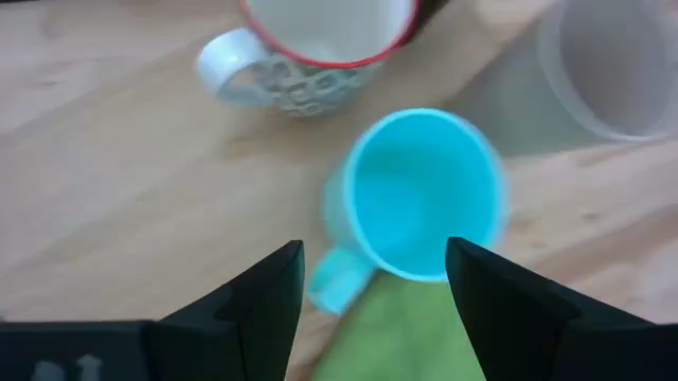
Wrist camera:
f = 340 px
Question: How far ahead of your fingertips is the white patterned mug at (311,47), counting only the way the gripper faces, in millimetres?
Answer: ~66 mm.

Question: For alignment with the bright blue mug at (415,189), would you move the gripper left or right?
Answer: Right.

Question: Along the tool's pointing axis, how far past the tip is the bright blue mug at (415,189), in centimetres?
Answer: ~14.0 cm.

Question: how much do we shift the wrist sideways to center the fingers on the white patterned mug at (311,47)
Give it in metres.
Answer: Left 0.024 m.

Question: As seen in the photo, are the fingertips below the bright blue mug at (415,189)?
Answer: Yes.

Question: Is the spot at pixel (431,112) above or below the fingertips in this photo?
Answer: Above.

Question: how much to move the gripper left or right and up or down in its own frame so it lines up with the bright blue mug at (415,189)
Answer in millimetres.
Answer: Right 43 mm / down 28 mm.

